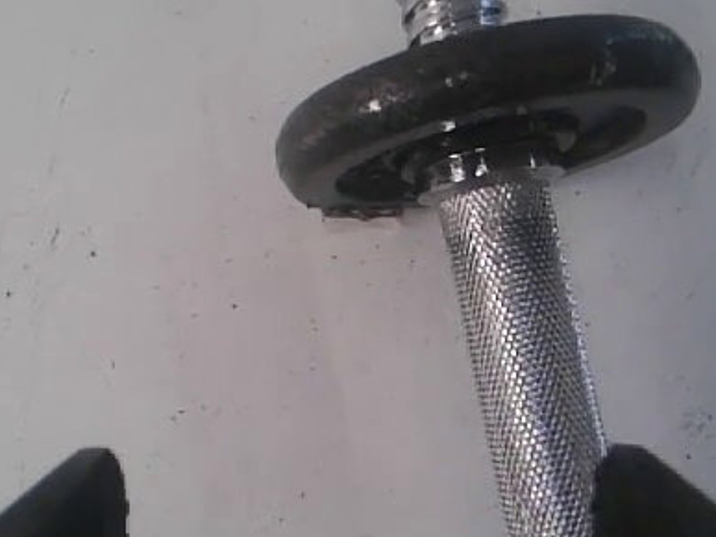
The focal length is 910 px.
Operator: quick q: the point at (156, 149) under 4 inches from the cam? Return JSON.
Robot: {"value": false}
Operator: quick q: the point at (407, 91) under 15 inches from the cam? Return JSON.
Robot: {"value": true}
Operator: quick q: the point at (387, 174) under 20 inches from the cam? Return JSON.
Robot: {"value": true}
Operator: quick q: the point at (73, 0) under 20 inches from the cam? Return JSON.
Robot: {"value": true}
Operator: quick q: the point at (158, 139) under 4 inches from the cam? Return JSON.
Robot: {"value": false}
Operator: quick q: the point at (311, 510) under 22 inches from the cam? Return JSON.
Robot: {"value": true}
